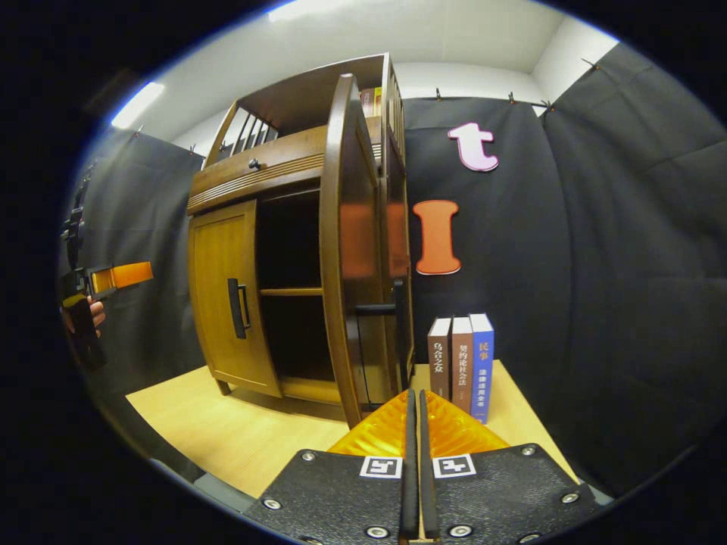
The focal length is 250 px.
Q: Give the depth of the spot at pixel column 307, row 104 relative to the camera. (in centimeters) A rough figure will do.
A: 78
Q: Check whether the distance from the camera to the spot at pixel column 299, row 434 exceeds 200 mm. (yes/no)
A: yes
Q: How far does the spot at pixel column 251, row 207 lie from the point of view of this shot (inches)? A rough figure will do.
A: 20
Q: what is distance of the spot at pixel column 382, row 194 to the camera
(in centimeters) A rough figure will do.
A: 44
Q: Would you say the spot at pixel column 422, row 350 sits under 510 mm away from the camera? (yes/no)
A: no
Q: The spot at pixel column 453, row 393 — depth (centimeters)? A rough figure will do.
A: 44
